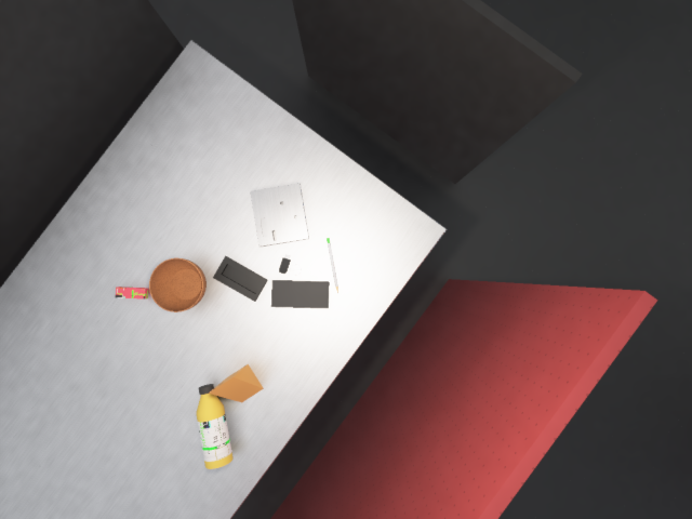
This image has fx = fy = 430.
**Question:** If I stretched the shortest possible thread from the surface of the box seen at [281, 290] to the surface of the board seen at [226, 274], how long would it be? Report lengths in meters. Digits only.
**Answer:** 0.013

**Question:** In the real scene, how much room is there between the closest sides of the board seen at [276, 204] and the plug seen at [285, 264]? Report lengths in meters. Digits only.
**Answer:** 0.024

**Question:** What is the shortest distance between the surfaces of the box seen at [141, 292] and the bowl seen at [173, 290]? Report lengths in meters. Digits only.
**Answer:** 0.033

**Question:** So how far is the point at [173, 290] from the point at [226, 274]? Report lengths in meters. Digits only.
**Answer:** 0.118

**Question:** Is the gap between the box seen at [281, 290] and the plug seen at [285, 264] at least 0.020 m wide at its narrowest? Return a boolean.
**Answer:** False

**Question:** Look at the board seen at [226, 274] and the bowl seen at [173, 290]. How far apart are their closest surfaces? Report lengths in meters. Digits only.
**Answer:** 0.015

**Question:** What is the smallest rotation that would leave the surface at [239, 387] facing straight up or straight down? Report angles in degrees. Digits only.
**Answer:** 62

